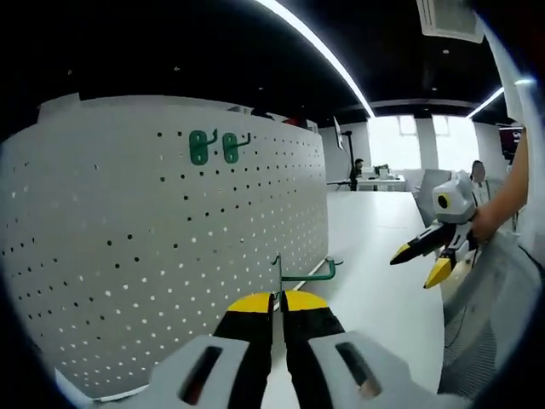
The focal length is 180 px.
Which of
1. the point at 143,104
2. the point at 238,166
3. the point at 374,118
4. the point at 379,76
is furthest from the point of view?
the point at 374,118

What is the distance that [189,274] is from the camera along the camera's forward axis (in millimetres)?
198

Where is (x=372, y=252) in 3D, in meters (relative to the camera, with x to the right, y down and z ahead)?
(0.321, 0.146, 0.518)

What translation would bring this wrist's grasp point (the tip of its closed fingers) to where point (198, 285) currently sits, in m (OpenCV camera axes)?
(-0.098, 0.051, 0.084)

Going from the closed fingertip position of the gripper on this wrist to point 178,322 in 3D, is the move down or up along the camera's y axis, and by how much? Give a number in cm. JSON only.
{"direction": "down", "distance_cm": 10.1}

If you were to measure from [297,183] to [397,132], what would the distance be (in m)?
5.798

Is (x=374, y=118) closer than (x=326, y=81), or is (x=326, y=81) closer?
(x=326, y=81)

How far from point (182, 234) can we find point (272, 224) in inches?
6.49

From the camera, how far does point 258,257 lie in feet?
0.973

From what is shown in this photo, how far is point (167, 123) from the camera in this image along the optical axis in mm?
164

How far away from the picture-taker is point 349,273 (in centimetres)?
43.4

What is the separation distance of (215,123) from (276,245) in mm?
234

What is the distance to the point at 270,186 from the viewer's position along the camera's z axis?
0.312 m

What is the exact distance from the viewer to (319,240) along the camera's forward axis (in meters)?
0.484

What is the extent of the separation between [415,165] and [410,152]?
0.408 metres

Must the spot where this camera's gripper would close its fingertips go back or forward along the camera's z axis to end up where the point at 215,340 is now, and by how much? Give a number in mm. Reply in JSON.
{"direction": "back", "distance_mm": 71}

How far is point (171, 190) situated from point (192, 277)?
0.366ft

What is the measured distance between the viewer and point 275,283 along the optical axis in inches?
13.22

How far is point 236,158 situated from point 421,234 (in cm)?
34.6

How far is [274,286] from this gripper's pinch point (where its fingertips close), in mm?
235

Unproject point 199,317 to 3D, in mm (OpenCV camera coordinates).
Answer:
(-106, 154, 206)

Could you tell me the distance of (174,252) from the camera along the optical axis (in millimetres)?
184

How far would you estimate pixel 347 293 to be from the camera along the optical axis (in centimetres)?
35.4

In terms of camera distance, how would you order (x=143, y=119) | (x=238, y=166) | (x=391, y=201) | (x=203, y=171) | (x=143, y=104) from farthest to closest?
(x=143, y=104)
(x=391, y=201)
(x=238, y=166)
(x=203, y=171)
(x=143, y=119)

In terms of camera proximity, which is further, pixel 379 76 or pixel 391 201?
pixel 379 76

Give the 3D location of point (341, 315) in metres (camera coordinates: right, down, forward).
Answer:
(0.130, 0.210, 0.291)
